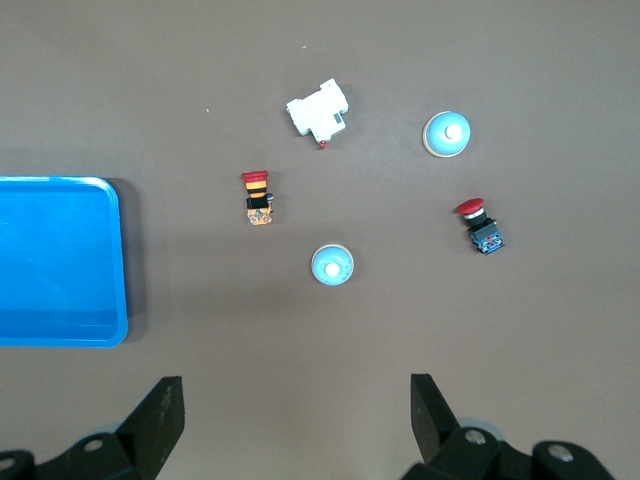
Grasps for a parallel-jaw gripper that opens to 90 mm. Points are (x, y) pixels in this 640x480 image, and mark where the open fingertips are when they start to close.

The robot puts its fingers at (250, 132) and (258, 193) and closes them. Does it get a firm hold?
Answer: No

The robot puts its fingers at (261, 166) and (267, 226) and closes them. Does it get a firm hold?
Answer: Yes

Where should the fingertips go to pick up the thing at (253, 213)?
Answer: [[241, 199], [280, 195]]

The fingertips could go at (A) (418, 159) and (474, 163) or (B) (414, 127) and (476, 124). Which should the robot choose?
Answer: B

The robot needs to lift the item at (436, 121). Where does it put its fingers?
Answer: [[436, 108], [455, 161]]

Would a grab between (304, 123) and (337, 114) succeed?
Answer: No

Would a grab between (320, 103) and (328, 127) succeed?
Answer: No

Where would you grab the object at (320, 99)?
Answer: [[290, 125], [351, 112]]

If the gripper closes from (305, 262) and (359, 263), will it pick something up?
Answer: Yes

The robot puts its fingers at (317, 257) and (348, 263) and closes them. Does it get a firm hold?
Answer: No

